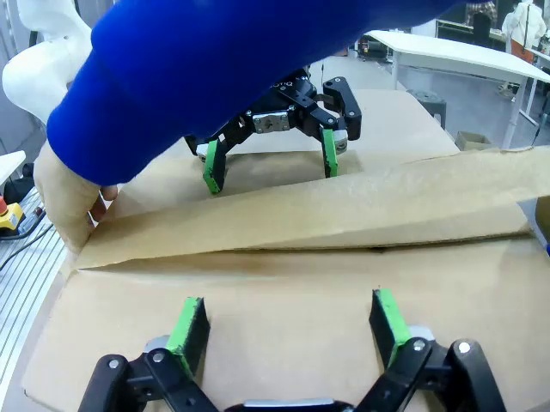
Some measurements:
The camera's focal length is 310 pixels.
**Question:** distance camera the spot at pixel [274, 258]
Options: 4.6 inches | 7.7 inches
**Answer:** 7.7 inches

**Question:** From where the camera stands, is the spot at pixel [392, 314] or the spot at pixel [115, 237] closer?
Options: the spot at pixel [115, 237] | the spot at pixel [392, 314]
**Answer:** the spot at pixel [392, 314]

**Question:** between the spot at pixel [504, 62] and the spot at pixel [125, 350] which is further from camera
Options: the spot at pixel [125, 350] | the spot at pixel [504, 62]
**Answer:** the spot at pixel [504, 62]

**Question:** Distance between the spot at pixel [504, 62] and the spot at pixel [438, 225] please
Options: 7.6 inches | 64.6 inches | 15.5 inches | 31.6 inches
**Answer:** 64.6 inches

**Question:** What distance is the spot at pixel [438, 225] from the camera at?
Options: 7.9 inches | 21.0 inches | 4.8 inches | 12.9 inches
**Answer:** 7.9 inches

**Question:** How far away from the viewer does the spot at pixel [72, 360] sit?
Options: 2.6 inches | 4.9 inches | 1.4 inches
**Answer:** 4.9 inches

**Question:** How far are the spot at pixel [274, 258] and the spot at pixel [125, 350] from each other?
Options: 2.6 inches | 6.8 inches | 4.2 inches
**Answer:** 4.2 inches

